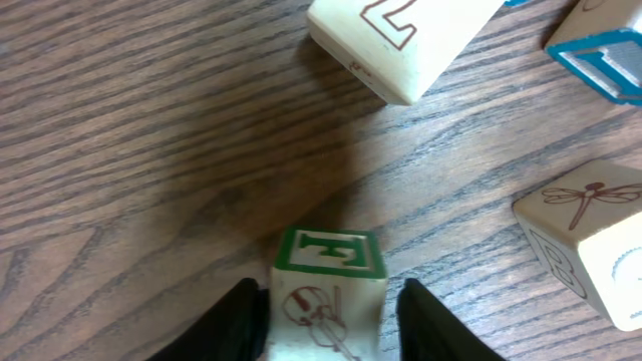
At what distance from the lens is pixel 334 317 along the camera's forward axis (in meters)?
0.081

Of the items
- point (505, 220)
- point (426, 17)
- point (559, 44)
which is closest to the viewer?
point (426, 17)

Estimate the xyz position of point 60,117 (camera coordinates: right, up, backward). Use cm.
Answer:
(-8.5, 2.1, -10.5)

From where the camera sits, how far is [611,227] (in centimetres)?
7.6

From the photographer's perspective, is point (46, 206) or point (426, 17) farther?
point (46, 206)

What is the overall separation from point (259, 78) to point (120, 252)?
0.080 m

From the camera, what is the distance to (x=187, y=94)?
0.333 feet

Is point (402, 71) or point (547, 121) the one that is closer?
point (402, 71)

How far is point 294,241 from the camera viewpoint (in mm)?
96

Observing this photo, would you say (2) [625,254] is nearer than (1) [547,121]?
Yes

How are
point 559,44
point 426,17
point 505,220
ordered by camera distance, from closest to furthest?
point 426,17, point 559,44, point 505,220

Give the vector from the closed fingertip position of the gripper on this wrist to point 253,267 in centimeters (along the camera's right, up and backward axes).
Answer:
(-2.3, 0.3, -2.0)

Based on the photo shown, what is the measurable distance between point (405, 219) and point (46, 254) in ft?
0.426

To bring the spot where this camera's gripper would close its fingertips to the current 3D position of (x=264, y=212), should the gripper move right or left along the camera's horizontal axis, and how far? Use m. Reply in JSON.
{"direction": "left", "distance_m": 0.018}

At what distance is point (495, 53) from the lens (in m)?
0.095

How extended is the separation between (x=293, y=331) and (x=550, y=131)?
96 millimetres

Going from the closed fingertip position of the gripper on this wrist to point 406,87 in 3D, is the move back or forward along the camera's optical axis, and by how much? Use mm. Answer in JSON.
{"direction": "back", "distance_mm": 26}

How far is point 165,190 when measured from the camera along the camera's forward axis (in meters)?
0.110

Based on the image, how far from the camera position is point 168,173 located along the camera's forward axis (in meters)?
0.108

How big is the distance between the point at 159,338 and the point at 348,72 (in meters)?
0.120

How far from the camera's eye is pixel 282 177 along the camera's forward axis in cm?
10.7

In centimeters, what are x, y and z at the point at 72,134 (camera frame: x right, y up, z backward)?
(-8.2, 1.5, -10.7)

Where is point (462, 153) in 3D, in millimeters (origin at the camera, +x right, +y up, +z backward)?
(44, 9, -102)

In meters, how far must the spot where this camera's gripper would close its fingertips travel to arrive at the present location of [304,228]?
0.022

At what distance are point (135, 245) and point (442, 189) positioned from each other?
108 mm

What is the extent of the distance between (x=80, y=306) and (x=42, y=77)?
0.274 ft

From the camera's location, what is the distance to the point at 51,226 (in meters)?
0.115
